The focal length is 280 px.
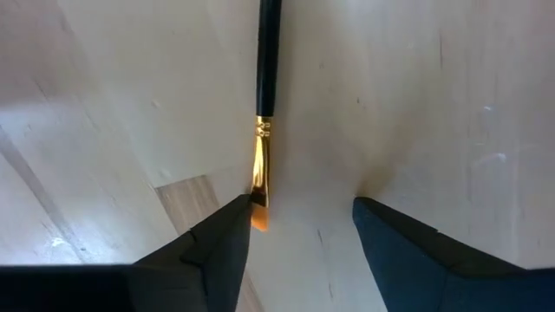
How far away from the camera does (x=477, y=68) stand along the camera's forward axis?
0.092m

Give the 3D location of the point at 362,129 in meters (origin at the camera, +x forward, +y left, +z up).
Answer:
(0.100, -0.029, 0.010)

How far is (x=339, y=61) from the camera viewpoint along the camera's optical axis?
0.091 m

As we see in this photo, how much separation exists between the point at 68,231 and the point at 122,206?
0.029m

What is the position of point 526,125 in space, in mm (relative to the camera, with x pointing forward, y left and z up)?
(100, -89, 12)

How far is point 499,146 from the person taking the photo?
103mm

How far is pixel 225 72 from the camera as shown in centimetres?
9.5

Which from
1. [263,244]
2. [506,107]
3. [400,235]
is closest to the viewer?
[400,235]

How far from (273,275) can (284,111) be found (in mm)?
77

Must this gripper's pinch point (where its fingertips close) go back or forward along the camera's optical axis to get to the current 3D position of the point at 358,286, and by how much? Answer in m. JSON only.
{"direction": "forward", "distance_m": 0.024}

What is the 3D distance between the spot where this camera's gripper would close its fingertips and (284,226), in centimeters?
1.5

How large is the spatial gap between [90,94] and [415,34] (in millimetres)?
109

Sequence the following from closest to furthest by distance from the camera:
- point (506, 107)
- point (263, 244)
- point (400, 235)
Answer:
1. point (400, 235)
2. point (506, 107)
3. point (263, 244)

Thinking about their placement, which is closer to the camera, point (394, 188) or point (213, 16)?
point (213, 16)

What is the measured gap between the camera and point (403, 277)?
75 mm

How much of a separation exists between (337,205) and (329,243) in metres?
0.020

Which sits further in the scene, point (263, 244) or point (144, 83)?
point (263, 244)

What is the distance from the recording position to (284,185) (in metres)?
0.110

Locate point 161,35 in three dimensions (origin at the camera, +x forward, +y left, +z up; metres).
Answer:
(0.089, 0.038, 0.039)

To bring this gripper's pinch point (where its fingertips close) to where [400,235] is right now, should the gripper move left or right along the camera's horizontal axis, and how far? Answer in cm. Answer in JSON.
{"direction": "right", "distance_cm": 2.2}

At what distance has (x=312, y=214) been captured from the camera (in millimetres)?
115

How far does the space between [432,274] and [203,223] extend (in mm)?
59

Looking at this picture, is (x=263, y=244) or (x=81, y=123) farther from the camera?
(x=263, y=244)

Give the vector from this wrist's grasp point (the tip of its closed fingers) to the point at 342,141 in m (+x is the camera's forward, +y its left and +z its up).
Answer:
(-0.007, -0.013, 0.025)

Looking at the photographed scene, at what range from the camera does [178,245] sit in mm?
67

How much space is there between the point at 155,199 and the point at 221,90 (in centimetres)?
5.4

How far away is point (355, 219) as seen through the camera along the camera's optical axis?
0.111 metres
